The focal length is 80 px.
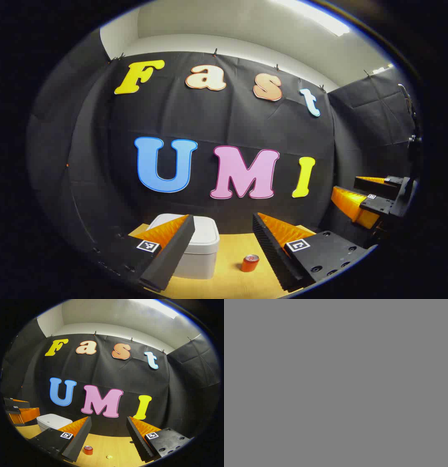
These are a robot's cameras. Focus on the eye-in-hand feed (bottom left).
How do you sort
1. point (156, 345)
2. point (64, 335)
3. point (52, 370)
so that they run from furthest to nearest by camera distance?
point (156, 345), point (64, 335), point (52, 370)

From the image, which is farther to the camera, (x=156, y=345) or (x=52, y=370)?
(x=156, y=345)

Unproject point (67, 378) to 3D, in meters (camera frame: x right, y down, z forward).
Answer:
(-0.421, -0.050, 0.623)

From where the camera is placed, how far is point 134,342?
0.86m

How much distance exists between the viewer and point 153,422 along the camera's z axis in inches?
25.90

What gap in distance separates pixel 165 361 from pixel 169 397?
0.61 meters

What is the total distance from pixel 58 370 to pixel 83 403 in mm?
454

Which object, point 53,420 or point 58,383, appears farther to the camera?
point 58,383

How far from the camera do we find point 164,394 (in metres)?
0.73

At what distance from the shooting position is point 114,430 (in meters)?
0.63

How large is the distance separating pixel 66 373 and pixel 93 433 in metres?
0.77

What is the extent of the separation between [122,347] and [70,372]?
66.6 cm

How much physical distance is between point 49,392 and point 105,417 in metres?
0.63

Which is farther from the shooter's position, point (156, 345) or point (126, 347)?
point (156, 345)

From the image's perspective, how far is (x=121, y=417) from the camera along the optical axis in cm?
63.6

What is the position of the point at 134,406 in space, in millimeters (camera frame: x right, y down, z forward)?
(213, 251, 657)

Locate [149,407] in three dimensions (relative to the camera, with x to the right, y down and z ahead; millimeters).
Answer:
(402, 286, 676)

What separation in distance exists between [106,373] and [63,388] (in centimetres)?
45.2

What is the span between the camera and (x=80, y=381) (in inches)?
25.02

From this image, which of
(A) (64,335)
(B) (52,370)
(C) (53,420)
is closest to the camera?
(C) (53,420)

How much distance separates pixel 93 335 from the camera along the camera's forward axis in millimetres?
792

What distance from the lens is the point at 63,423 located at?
32.2 cm

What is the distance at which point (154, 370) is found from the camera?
0.76m
